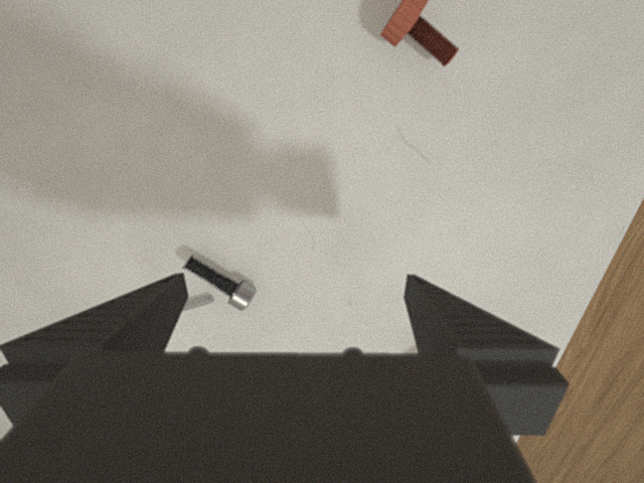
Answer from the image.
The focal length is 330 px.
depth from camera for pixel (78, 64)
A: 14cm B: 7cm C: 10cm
A
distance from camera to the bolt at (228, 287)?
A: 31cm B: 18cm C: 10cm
B
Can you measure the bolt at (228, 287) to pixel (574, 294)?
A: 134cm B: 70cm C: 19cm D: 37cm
C
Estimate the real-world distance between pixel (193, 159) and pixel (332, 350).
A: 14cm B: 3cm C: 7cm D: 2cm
A
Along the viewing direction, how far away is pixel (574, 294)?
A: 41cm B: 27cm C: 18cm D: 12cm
C
